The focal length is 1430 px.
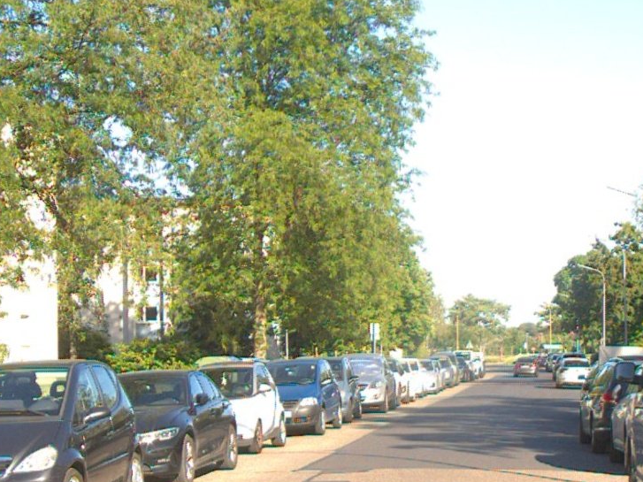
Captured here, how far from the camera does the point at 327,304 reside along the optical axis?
246 ft

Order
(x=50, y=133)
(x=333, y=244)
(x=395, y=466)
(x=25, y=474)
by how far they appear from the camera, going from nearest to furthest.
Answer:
1. (x=25, y=474)
2. (x=395, y=466)
3. (x=50, y=133)
4. (x=333, y=244)

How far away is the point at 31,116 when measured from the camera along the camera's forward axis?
90.9ft

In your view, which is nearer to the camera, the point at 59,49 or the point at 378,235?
the point at 59,49

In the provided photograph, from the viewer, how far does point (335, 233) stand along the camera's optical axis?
214 feet

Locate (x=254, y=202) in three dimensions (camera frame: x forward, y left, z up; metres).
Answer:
(65.45, 3.07, 1.67)

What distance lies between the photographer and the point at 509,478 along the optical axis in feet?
58.7

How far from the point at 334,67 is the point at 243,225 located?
827cm

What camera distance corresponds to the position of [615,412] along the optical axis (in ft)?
69.5

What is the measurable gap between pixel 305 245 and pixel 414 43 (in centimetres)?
1310

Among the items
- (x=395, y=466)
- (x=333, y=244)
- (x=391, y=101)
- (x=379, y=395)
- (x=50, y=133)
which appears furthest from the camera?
(x=391, y=101)

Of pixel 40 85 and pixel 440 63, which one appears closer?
pixel 40 85

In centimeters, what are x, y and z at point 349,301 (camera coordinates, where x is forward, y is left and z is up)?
(7348, -146, -295)

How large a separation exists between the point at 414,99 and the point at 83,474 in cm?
5786

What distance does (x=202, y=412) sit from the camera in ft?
61.1

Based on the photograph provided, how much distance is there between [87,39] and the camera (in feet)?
91.8

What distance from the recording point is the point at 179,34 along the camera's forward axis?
2930 centimetres

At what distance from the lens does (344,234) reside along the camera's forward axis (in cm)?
6813

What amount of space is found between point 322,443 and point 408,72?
46.1 m

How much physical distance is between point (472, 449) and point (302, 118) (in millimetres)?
47070

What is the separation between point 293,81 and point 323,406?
42.1 m

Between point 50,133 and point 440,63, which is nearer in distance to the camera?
point 50,133

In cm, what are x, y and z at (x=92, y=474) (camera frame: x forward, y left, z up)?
(1361, 221, -214)
